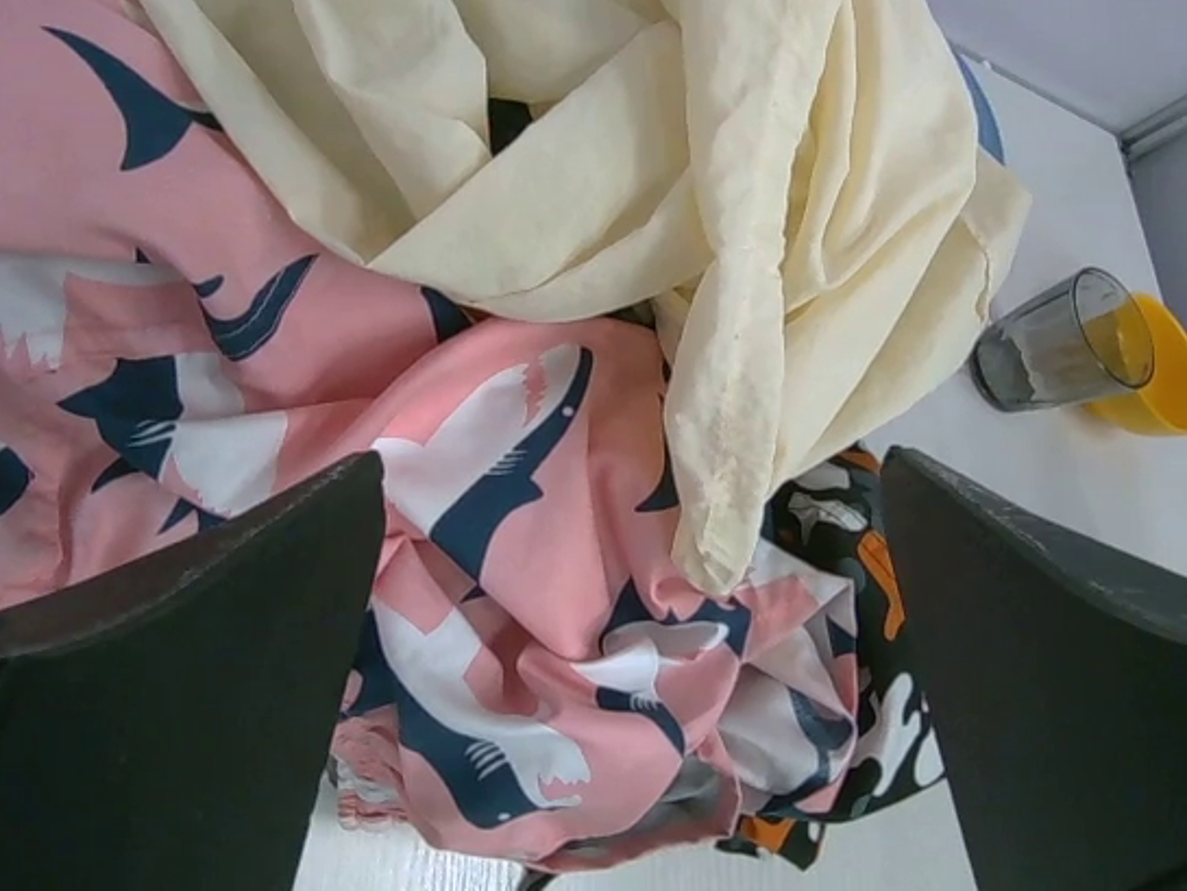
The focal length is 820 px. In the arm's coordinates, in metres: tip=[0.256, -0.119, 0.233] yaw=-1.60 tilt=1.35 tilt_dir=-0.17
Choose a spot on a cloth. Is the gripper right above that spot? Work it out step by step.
Cloth: at (748, 155)
Where the gripper would land: (458, 572)
Gap right in the image ≈ 0.034 m
Gap up in the image ≈ 0.091 m
Image right, in the arm's axes = (cos(yaw), sin(yaw)) = (cos(-1.60), sin(-1.60)) = (-0.029, -1.000)
Image up, in the arm's axes = (-sin(yaw), cos(yaw)) = (1.000, -0.029)
Move = gap right · image right + gap up · image up = 0.034 · (-0.029, -1.000) + 0.091 · (1.000, -0.029) = (0.090, -0.037) m
Goal = tip + move = (0.256, -0.119) + (0.090, -0.037) = (0.346, -0.156) m
Length of the move = √(0.090² + (-0.037)²) = 0.097 m
Lined up (within 0.02 m)? 0.097 ≥ 0.02, so no
